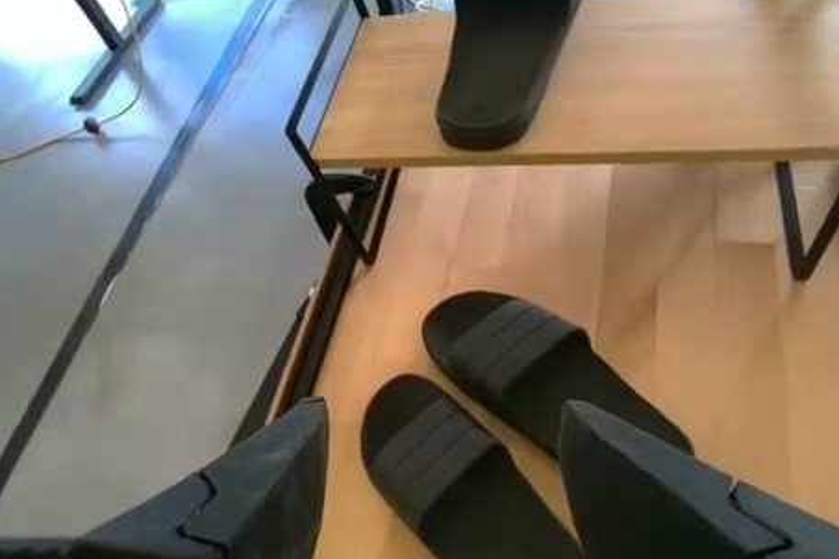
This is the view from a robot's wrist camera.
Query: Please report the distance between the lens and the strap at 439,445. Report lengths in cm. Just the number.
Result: 44.2
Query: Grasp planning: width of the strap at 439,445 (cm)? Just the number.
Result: 8.4
